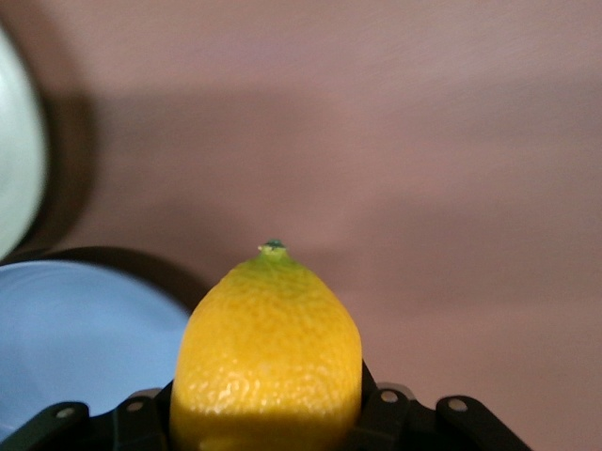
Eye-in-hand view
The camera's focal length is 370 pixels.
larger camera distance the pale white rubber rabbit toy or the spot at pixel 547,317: Can't see any pale white rubber rabbit toy
viewer distance to the spot at pixel 270,331: 9.5 cm
